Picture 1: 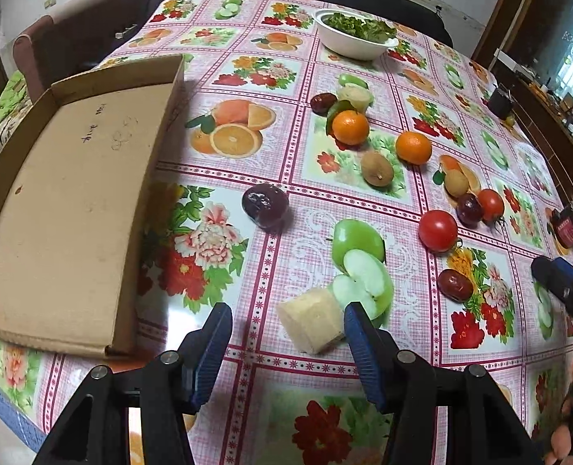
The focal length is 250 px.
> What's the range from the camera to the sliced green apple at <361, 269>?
About 0.166 m.
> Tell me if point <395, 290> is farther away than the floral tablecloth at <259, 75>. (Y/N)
N.
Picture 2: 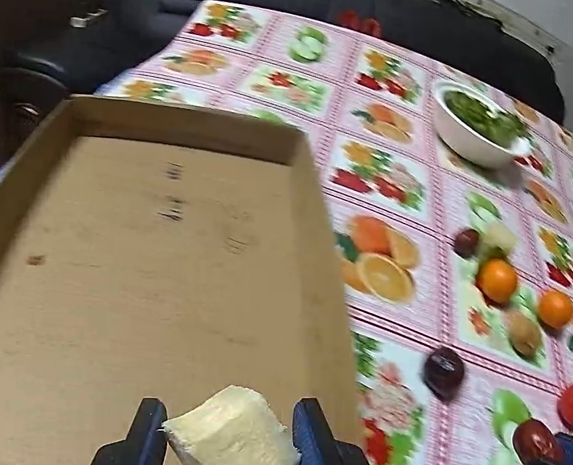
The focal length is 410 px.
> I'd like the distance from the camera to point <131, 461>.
About 0.077 m.
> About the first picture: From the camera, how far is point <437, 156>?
About 0.245 m.
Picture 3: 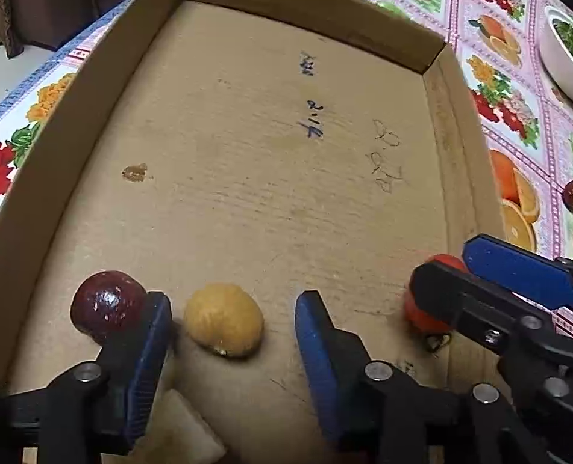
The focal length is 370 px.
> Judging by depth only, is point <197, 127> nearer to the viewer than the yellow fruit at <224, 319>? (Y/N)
N.
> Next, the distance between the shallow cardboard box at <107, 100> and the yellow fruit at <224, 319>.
About 0.124 m.
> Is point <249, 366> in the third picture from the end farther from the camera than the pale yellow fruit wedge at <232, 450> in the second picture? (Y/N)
Y.
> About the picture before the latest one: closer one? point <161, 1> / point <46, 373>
Point <46, 373>.
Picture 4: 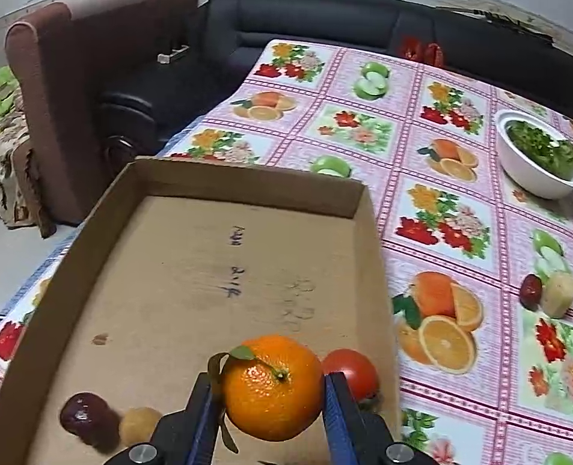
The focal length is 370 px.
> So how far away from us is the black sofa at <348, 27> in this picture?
About 1.324 m.
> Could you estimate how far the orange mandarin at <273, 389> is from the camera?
About 0.100 m.
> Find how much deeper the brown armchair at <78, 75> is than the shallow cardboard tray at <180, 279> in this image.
About 0.830 m.
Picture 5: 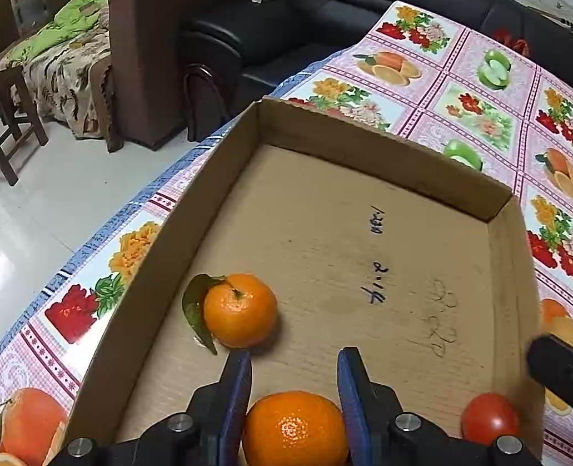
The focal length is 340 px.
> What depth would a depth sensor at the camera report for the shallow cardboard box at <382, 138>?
About 0.227 m.
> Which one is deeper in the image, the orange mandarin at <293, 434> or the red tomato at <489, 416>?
The red tomato.
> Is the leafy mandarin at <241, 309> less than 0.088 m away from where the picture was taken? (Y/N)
N.
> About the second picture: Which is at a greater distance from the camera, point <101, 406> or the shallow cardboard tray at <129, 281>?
The shallow cardboard tray at <129, 281>.
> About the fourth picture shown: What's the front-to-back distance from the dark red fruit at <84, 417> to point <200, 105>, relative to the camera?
About 1.183 m.
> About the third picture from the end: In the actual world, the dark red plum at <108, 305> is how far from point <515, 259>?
About 0.161 m.
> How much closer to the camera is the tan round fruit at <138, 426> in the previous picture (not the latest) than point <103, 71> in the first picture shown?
0.049 m.
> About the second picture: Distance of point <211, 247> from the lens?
About 0.264 m.
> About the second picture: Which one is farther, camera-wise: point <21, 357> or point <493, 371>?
Point <493, 371>.
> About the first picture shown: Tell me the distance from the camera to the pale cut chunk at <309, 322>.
About 0.131 m.
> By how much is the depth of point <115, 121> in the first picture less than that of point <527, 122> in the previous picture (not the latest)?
0.223 m.
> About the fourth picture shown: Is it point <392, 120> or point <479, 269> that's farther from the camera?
Point <392, 120>.
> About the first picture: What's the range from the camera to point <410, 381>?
About 0.062 m.
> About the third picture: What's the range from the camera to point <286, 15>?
About 0.232 m.
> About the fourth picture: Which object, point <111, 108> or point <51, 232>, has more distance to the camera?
Point <51, 232>.
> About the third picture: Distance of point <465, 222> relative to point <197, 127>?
About 0.153 m.
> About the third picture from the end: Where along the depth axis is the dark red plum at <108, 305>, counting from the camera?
About 0.113 m.
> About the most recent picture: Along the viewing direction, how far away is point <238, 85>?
About 1.132 m.
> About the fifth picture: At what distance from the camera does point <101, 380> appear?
About 0.120 m.
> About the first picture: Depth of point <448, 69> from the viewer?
About 0.398 m.
